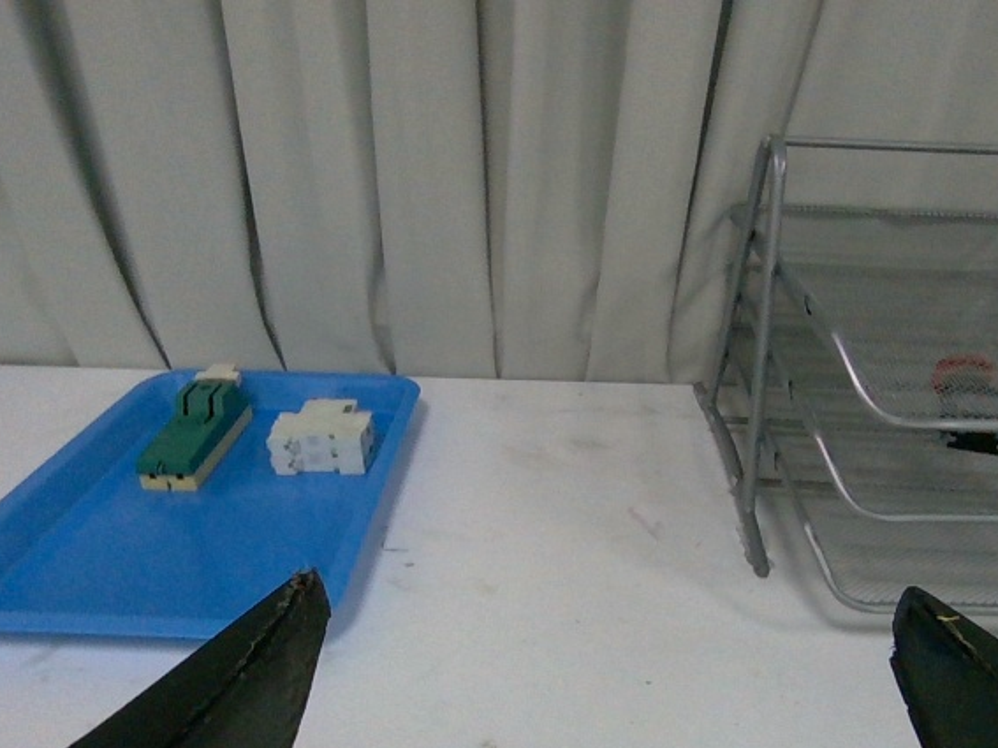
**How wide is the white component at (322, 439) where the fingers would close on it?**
8.5 cm

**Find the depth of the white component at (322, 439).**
57.5 cm

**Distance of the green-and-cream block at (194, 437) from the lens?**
58.5 cm

